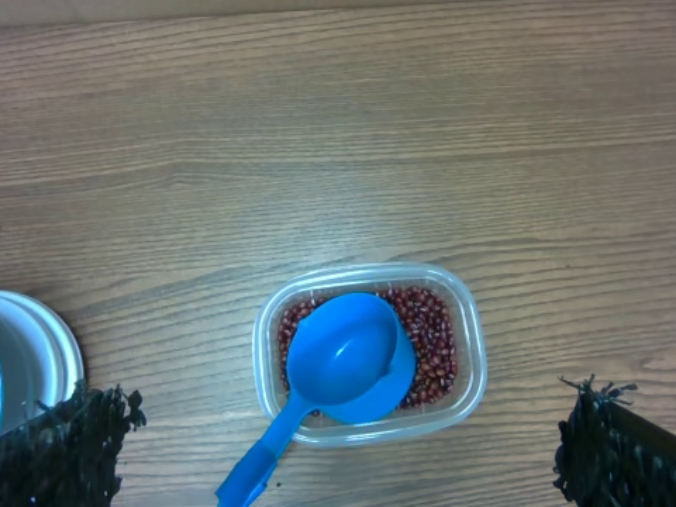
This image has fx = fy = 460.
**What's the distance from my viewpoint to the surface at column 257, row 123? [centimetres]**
42.8 centimetres

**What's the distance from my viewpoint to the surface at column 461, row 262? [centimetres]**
40.6 centimetres

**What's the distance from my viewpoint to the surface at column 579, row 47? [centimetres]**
45.7 centimetres

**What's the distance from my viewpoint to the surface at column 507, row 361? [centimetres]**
38.9 centimetres

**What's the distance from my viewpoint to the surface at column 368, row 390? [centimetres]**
28.8 centimetres

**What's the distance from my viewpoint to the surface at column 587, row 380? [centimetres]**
38.7 centimetres

